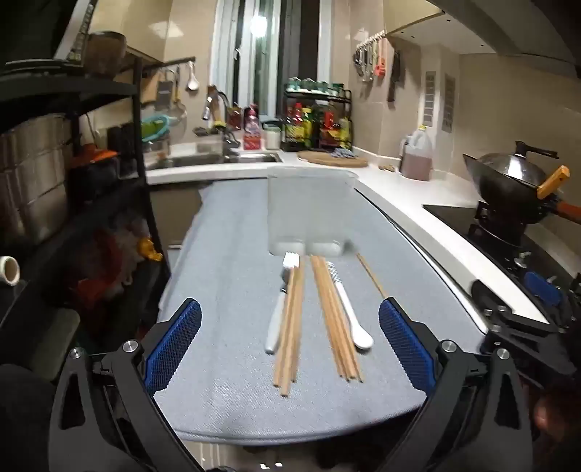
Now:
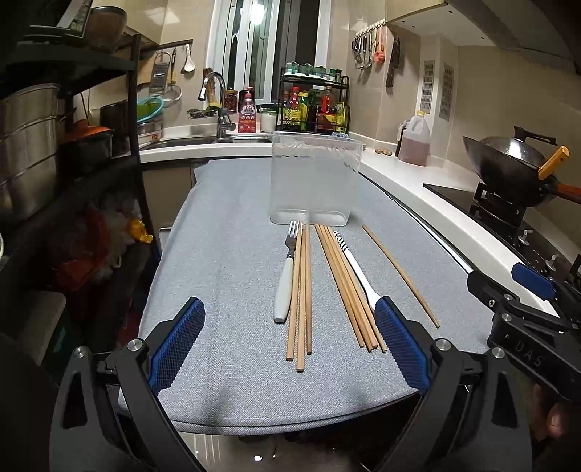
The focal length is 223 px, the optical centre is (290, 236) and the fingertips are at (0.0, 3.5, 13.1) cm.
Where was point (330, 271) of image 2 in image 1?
[320, 303]
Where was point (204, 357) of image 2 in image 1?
[205, 380]
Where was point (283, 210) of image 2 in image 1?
[280, 240]
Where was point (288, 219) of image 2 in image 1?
[284, 250]
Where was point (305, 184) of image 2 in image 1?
[300, 216]
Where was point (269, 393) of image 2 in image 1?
[257, 413]
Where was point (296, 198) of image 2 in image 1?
[293, 228]
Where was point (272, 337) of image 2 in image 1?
[262, 365]
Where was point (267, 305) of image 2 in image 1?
[260, 337]
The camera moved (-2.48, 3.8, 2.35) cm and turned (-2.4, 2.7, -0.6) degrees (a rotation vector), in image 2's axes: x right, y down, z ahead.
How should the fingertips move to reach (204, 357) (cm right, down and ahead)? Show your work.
Match in image 1: (205, 380)
Lens distortion: too large to triangulate
Estimated depth ~ 16.6 cm
Right of the camera ~ -7.6 cm
Down from the camera ~ 10.8 cm
Offset = (right, down, depth) - fingertips = (-7.6, 10.8, 16.6) - (0.0, 3.5, 13.1) = (-7.6, 7.3, 3.5) cm
Between the fingers? no
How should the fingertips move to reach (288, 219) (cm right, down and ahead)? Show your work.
Match in image 1: (284, 250)
Lens distortion: small
With the camera's turn undone = (284, 250) rotated by (2.4, -2.7, 0.6) degrees = (273, 241)
Disparity in y = 241 - 219 = 22 px
Pixels from centre = 241 - 236 = 5 px
Depth = (focal length * move down - pixels from centre * move ahead) / disparity = (223 * 3.8 - 5 * 2.35) / 22 = (847.4 - 11.75) / 22 = 835.65 / 22 = 38.0 cm
Right of the camera = (x - centre x) * depth / focal length = (288 - 290) * 38.0 / 223 = -0.3 cm
Down from the camera = (y - centre y) * depth / focal length = (219 - 236) * 38.0 / 223 = -2.9 cm
Offset = (right, down, depth) - fingertips = (-0.3, -2.9, 38.0) - (0.0, 3.5, 13.1) = (-0.3, -6.4, 24.9) cm
Between the fingers? no
